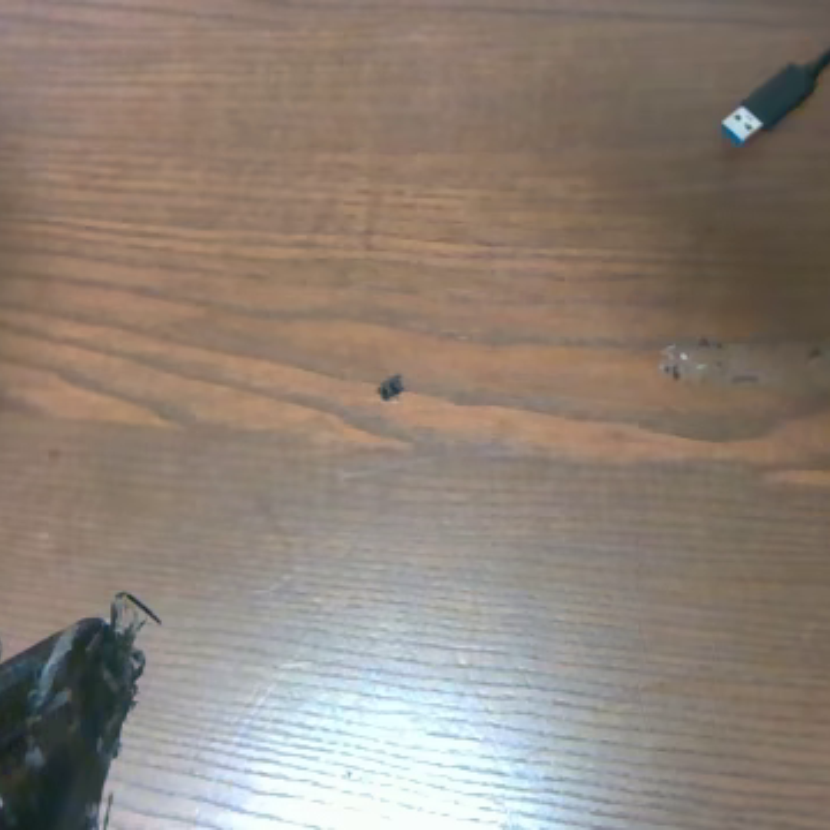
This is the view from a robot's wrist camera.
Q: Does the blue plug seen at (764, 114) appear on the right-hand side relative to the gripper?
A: Yep
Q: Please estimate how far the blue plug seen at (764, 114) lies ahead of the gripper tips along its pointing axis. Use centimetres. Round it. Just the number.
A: 25
